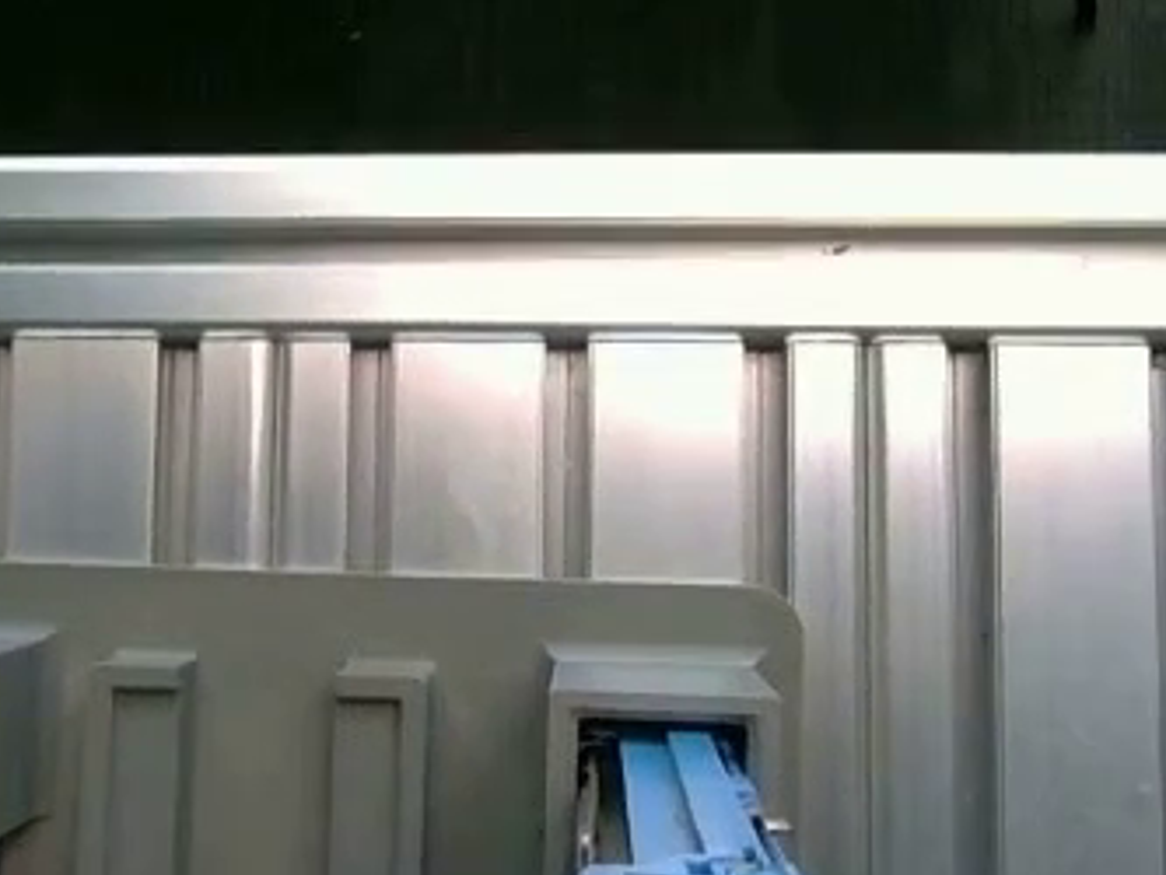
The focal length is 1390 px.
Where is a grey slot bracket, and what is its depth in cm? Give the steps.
Position in the image: (376, 831)
Edge pixels: (331, 825), (422, 829)
Span in the image = √((422 - 331)² + (829 - 825)²) = 91 px
Actual span ≈ 1.7 cm
Depth = focal length × actual span / span in the image = 1390 × 1.7 / 91 = 26.0 cm
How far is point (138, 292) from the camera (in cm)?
27.8
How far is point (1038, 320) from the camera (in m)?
0.273
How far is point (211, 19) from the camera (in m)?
1.086
